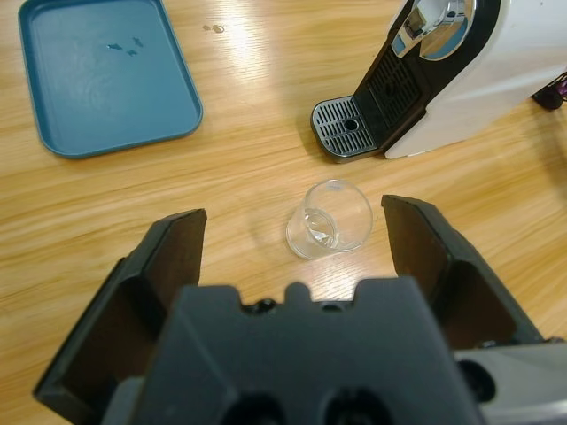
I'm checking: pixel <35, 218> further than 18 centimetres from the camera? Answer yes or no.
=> yes
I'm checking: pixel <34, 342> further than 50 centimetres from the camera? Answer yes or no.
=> no
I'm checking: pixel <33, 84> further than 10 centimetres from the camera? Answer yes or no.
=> yes
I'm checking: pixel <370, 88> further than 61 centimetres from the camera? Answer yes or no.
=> no
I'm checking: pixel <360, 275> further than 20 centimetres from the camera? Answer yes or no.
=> yes
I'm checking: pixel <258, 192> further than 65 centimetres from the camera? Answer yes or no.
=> no
